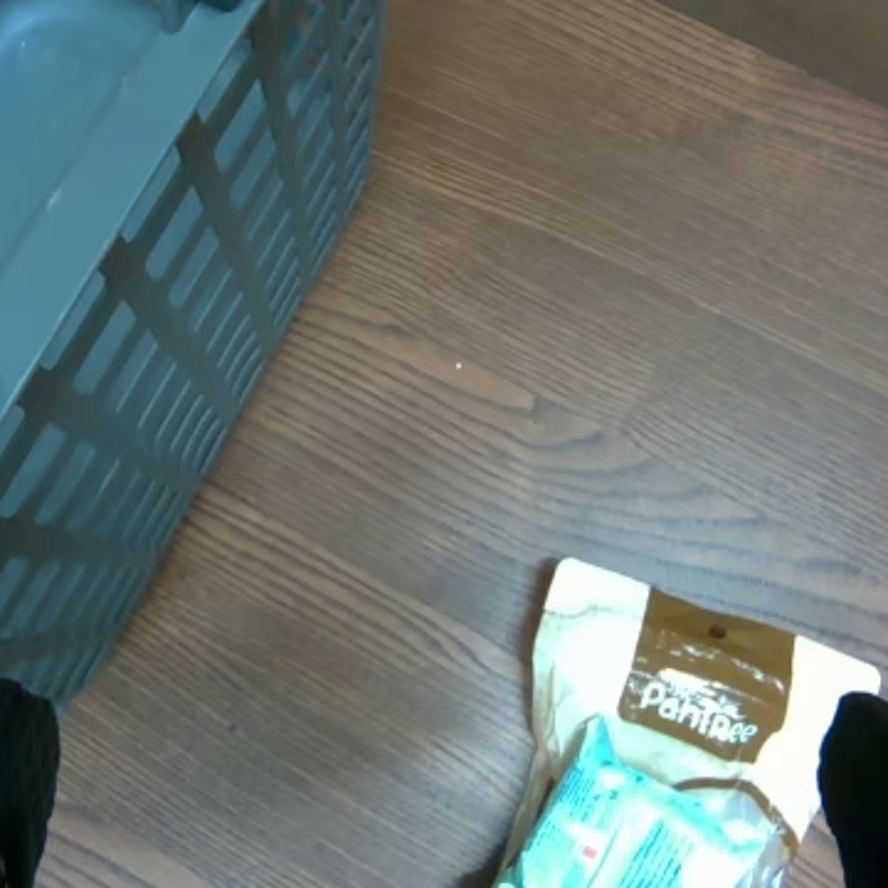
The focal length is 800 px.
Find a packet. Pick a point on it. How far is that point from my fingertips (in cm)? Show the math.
Where the fingertips would meet: at (420, 729), depth ≈ 9.5 cm
Packet: at (686, 694), depth ≈ 35.0 cm
Forward = object depth - fingertip depth = 35.0 - 9.5 = 25.5 cm
Right of the fingertips ≈ 11.4 cm
Down from the fingertips ≈ 7.5 cm
Total distance = sqrt(forward^2 + right^2 + down^2) = sqrt(25.5^2 + 11.4^2 + 7.5^2) = 28.9 cm
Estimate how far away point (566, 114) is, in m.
0.460
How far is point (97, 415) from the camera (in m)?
0.215
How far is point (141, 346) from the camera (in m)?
0.222
